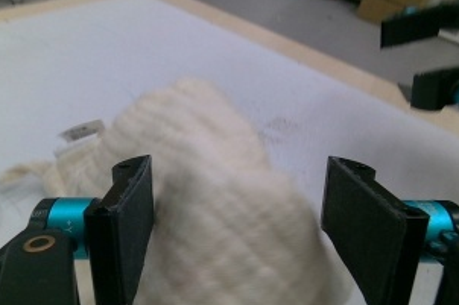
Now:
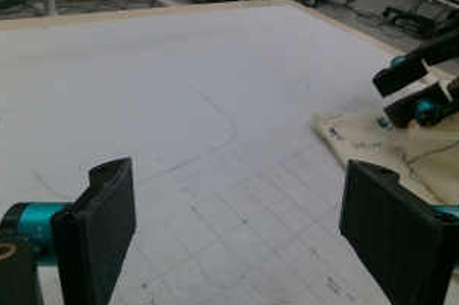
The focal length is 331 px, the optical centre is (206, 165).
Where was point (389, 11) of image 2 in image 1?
out of view
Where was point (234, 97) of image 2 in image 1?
[18, 158]
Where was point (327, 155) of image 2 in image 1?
hidden
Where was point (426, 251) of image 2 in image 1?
on the gripper
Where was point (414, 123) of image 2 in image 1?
moved
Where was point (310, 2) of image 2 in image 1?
out of view
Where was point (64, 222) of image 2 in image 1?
on the gripper
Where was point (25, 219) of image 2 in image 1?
on the gripper
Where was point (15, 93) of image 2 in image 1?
out of view
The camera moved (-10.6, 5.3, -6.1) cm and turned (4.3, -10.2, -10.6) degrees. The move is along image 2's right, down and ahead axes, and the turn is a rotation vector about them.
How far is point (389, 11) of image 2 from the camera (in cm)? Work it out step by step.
Same point in image 1: out of view, so can't triangulate
Depth ~ 315.4 cm
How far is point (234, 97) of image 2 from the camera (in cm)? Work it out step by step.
Same point in image 1: (18, 158)
Lens distortion: small
With the camera's turn undone = (18, 158) rotated by (-4.3, 10.2, 10.6) degrees = (91, 156)
Parallax in x = 91 - 234 = -143 px
Pixels from centre = 91 - 206 = -115 px
Depth = (focal length * move right - pixels from centre * move ahead) / parallax = (331 * (-10.6) - (-115) * (-6.1)) / (-143) = (-3508.6 - 701.5) / (-143) = -4210.1 / (-143) = 29.4 cm
